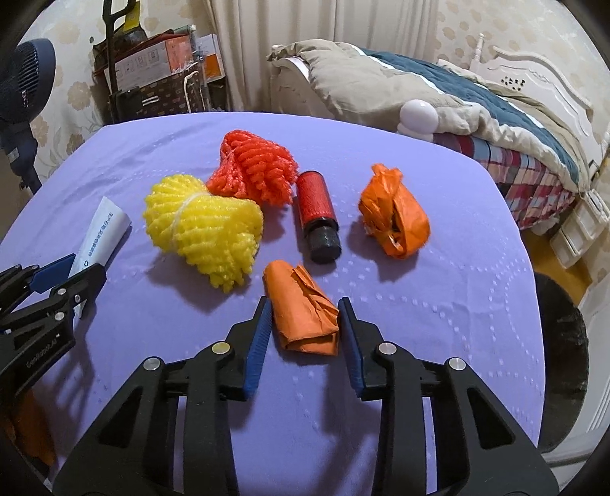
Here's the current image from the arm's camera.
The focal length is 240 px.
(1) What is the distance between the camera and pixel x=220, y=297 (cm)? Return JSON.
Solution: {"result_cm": 13.0}
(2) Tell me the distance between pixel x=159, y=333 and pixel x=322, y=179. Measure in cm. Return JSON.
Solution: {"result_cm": 15.1}
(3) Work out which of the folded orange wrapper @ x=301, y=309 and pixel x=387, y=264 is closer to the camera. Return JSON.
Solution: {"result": "folded orange wrapper @ x=301, y=309"}
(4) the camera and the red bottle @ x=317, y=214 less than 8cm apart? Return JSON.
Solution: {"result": false}
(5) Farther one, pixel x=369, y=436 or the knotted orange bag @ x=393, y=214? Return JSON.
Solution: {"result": "knotted orange bag @ x=393, y=214"}
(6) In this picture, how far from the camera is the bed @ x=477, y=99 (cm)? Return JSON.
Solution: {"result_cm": 35.0}
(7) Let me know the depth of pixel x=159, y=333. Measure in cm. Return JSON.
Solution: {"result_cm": 11.2}
